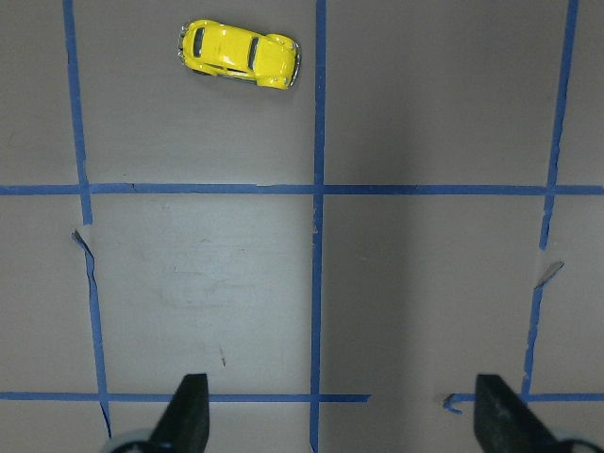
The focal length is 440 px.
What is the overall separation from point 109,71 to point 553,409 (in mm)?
610

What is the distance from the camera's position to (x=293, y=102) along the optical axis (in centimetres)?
43.6

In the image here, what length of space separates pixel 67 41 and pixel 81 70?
2.9cm

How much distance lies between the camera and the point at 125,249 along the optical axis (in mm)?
464

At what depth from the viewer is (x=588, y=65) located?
0.429m

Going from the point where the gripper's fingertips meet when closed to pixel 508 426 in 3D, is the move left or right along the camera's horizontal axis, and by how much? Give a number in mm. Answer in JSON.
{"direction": "right", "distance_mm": 44}

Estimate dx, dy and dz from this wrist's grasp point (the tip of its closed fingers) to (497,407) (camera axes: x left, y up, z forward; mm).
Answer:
(-44, 5, -33)

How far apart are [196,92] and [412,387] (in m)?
0.398

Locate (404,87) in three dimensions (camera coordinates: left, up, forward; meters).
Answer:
(-0.097, 0.137, 0.432)

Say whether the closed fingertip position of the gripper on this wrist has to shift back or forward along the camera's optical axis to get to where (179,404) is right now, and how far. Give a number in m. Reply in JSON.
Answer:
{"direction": "back", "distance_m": 0.037}

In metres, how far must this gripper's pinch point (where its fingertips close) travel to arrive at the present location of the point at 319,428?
0.392

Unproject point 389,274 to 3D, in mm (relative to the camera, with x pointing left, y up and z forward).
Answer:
(-90, -52, 472)

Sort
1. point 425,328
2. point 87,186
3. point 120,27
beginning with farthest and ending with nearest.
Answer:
point 425,328 > point 87,186 > point 120,27

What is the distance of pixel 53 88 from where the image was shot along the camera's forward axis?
1.410 ft

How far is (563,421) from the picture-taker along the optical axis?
1.675 feet

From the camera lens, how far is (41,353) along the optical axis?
487 millimetres

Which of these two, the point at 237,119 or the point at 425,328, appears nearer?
the point at 237,119

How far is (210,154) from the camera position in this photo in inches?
17.51

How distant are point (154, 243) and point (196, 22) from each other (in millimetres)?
225

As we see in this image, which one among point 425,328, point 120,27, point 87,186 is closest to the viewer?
point 120,27

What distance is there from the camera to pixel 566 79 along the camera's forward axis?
0.432 m

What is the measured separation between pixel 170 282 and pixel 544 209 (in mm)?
405

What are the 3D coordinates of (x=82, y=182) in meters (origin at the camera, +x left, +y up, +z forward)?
(0.230, 0.044, 0.449)

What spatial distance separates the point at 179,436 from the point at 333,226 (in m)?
0.357

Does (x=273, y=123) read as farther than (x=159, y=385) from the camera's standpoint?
No

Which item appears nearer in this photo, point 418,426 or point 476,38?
point 476,38

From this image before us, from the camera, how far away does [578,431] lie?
51.4 centimetres
